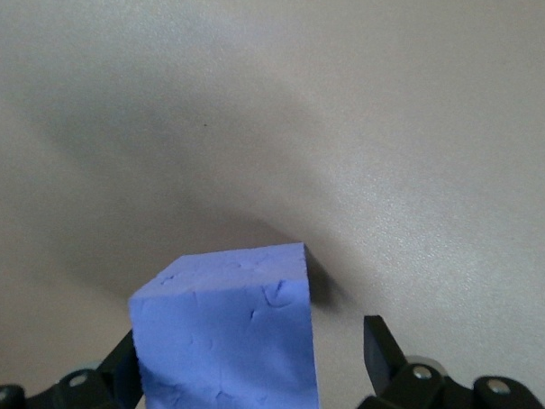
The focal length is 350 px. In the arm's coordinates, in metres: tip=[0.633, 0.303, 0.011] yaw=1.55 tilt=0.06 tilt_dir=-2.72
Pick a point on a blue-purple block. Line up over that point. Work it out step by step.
Blue-purple block: at (222, 321)
Going straight down, the gripper lands at: (261, 321)
Offset right in the picture ≈ -0.008 m
Offset up in the picture ≈ 0.023 m
Picture right, in the arm's axes = (cos(yaw), sin(yaw)) = (cos(1.55), sin(1.55)) = (0.021, 1.000)
Picture up, in the arm's axes = (-sin(yaw), cos(yaw)) = (-1.000, 0.021)
Move = offset right × picture right + offset up × picture up = -0.008 × (0.021, 1.000) + 0.023 × (-1.000, 0.021) = (-0.023, -0.008) m
Target = tip + move = (0.633, 0.303) + (-0.023, -0.008) = (0.610, 0.295) m
Length of the move = √((-0.023)² + (-0.008)²) = 0.024 m
Lined up before the move (within 0.02 m)? 0.024 ≥ 0.02, so no
